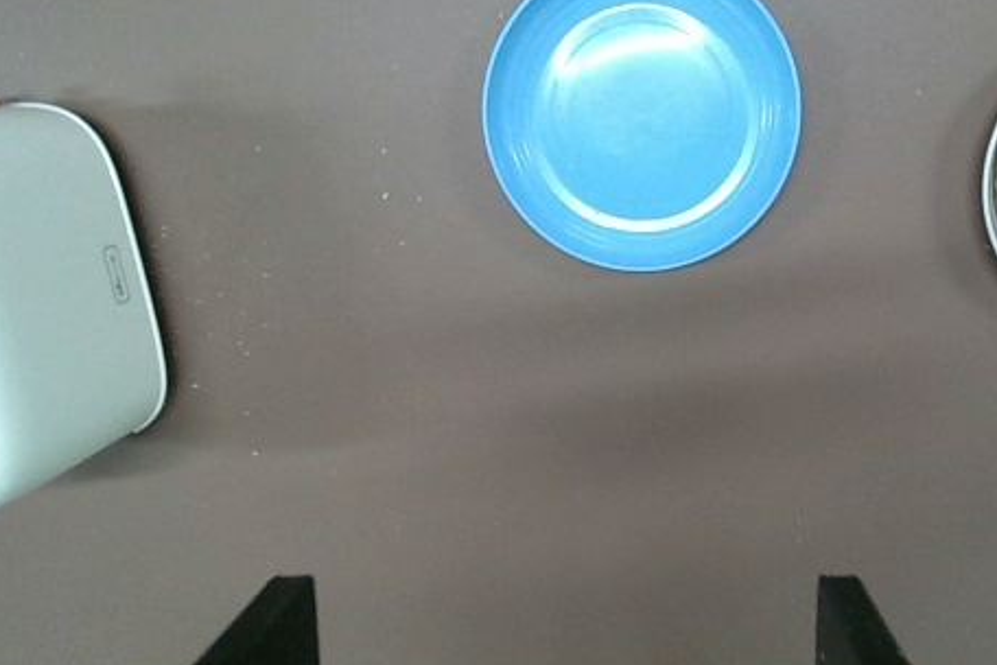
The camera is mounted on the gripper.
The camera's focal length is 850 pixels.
<question>Which side of the toaster do I nudge, right or left, so it ends up closer to the middle of the image?
[a] left
[b] right</question>
<answer>[a]</answer>
<question>For the shortest reach from an image edge to the toaster, should the arm enter from the left or right edge?
[a] right
[b] left</question>
<answer>[b]</answer>
